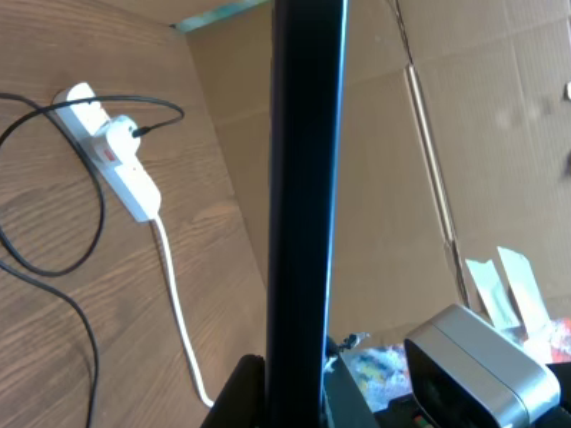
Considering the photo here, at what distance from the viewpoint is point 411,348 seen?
156 mm

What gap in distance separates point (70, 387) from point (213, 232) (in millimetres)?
469

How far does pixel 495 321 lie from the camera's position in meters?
1.04

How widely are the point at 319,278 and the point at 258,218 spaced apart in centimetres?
103.4

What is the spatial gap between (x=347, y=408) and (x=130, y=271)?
1.984 ft

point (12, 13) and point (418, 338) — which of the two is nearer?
point (418, 338)

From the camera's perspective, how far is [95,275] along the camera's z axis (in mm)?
558

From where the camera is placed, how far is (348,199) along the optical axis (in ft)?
3.42

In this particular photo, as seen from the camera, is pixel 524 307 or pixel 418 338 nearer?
pixel 418 338

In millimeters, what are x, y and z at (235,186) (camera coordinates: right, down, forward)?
(-118, -64, 1086)

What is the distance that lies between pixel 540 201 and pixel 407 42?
42.8 centimetres

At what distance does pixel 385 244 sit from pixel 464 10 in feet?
1.65

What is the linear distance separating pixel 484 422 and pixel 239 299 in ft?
2.76

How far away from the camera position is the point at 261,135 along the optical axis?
1.05 metres

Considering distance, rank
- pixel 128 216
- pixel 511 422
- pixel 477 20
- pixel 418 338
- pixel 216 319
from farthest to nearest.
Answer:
pixel 477 20, pixel 216 319, pixel 128 216, pixel 418 338, pixel 511 422

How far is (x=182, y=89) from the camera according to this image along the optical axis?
942 mm

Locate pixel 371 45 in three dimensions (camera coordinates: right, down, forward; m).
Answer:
(0.176, -0.349, 0.964)

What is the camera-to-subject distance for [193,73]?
1021 mm

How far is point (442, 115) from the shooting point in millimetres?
970

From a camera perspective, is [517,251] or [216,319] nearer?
[216,319]

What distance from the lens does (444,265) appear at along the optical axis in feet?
3.40

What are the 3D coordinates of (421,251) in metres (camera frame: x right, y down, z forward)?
(0.300, 0.082, 1.039)

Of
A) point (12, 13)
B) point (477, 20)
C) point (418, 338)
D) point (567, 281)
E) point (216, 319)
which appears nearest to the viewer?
point (418, 338)
